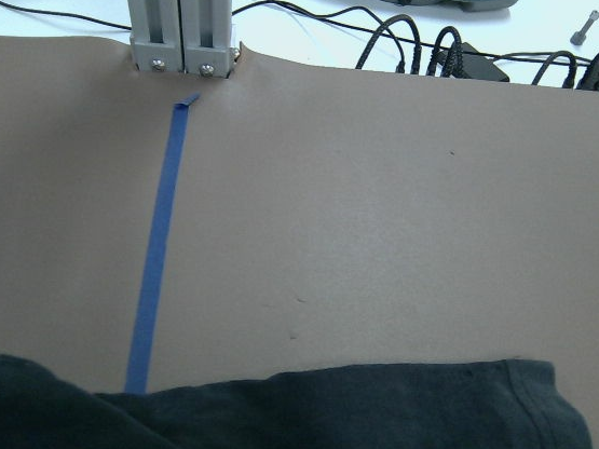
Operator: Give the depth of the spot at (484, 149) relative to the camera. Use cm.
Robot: 34.9 centimetres
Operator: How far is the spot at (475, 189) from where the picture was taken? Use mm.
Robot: 327 millimetres
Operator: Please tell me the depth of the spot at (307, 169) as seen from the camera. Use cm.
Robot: 31.8 centimetres
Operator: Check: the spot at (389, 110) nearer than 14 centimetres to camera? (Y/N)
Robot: N
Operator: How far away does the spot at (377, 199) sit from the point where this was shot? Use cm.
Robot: 31.2 centimetres
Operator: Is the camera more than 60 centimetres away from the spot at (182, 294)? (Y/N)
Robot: N
